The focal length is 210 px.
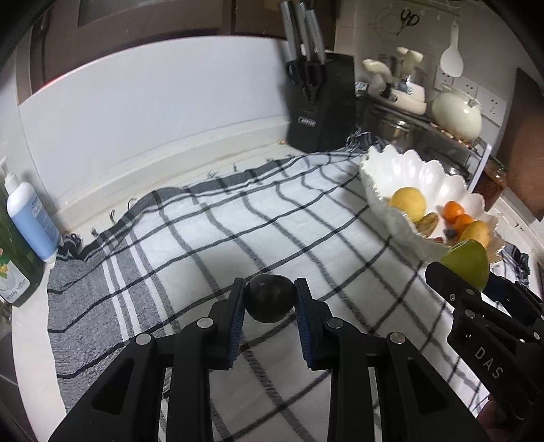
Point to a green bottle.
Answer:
(14, 272)

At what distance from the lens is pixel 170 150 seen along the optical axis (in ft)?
1.04

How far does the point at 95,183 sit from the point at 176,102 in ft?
0.64

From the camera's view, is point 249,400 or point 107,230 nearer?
point 249,400

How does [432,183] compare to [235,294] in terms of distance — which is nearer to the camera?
[235,294]

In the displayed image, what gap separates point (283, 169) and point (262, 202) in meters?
0.10

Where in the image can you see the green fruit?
[468, 265]

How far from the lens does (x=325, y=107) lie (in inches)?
13.43

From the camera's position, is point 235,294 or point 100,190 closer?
point 235,294

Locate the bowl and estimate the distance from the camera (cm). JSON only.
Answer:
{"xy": [401, 167], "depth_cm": 33.3}

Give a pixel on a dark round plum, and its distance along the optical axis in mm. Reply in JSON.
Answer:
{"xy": [270, 298], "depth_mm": 104}

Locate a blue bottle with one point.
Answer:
(31, 221)

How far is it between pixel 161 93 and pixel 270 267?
313 millimetres

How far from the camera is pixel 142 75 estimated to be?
206 mm

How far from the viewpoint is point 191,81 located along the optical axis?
26.7 centimetres

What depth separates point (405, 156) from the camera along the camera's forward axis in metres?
0.33

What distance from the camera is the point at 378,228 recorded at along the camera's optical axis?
0.27 metres

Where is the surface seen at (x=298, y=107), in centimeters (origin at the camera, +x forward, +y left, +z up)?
(38.4, -6.1, 26.1)

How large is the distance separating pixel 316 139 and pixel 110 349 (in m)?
0.47

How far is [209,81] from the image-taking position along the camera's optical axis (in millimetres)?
286

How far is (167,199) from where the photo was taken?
0.28 m

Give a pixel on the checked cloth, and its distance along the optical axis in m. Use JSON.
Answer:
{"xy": [211, 238], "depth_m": 0.246}

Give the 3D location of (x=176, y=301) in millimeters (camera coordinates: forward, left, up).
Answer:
(187, 93, -70)
